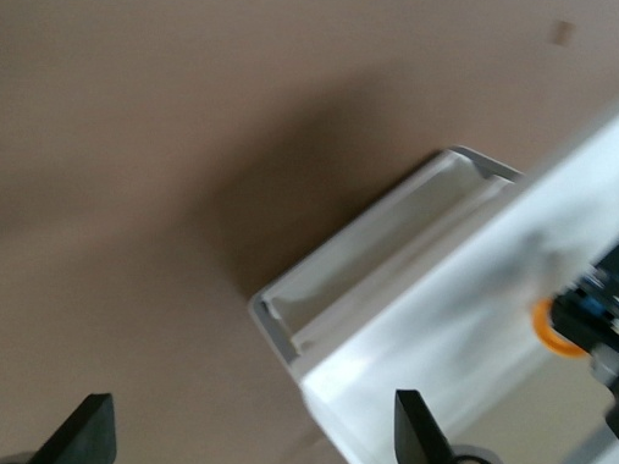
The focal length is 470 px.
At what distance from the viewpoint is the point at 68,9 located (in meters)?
0.28

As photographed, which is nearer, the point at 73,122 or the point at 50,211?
the point at 73,122

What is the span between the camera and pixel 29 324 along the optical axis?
14.50 inches

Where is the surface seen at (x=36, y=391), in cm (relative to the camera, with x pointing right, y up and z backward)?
(-23.8, -13.9, -40.2)

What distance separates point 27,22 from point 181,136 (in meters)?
0.12

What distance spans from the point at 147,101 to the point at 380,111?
216 mm

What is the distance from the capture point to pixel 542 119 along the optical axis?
57.5cm

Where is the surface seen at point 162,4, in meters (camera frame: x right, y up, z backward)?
(-0.098, 0.152, -0.306)

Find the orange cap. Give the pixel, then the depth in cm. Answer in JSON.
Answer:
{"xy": [545, 332], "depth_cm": 36.4}

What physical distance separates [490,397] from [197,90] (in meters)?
0.32

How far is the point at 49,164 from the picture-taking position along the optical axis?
31.8cm

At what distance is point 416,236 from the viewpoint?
0.47m

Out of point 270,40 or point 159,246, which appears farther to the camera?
point 159,246

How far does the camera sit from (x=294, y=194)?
442 millimetres

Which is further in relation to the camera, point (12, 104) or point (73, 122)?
point (73, 122)

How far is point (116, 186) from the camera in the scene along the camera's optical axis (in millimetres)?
350

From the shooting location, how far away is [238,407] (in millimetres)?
555

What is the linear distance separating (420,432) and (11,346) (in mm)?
366
